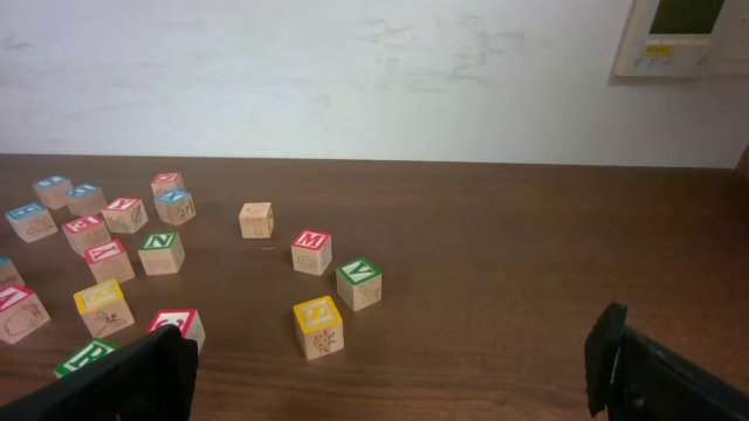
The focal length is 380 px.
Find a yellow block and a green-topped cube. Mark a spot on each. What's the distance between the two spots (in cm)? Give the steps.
Yellow block: pixel (318, 315), depth ≈ 28.8 cm
Green-topped cube: pixel (357, 275), depth ≈ 32.9 cm
Difference in the image plane ≈ 3.6 cm
Depth difference = 32.9 - 28.8 = 4.1 cm
Straight-line distance = sqrt(difference in the image plane^2 + depth difference^2) = sqrt(3.6^2 + 4.1^2) = 5.5 cm
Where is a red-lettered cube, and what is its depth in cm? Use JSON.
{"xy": [108, 261], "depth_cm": 34.9}
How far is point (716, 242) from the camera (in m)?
0.430
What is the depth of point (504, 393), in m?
0.266
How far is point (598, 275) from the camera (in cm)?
37.9
